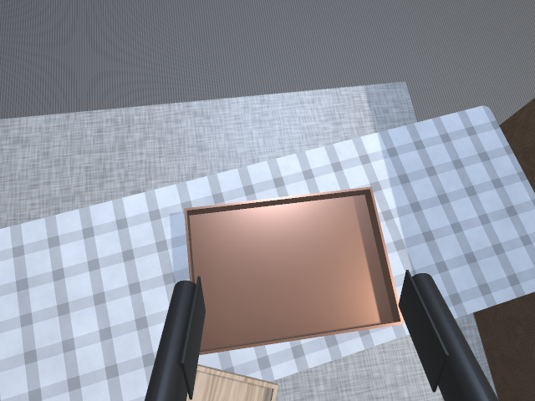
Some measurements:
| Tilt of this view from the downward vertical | 18° |
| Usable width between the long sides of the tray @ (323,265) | 6 inches |
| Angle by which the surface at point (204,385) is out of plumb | 90° |
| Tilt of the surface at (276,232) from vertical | 90° |
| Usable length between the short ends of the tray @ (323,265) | 9 inches |
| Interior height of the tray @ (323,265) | 1 inch |
